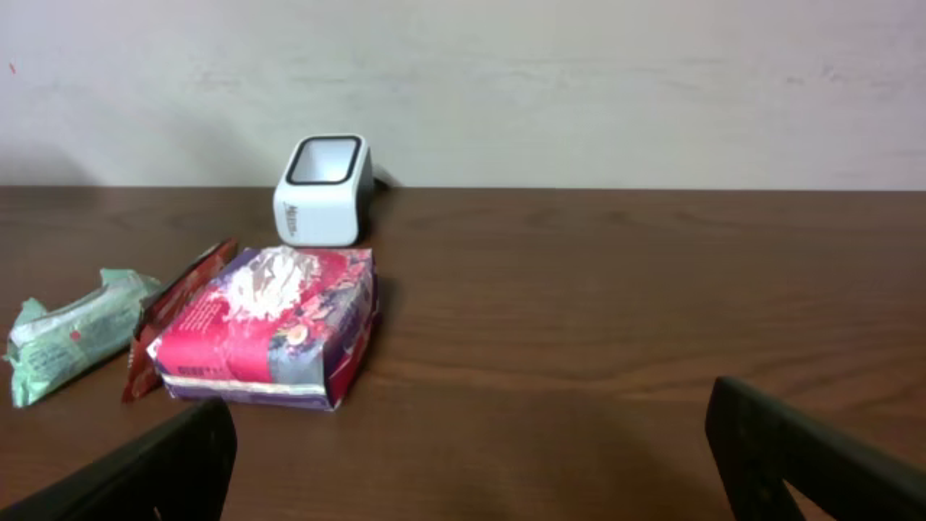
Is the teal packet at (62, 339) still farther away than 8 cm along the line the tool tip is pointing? yes
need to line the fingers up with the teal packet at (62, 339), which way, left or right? left
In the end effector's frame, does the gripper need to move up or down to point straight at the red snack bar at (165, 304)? down
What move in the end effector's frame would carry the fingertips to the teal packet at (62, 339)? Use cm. 28.2 cm to the left / 11.8 cm down / 20.2 cm forward
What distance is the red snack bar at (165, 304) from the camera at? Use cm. about 36.8 cm
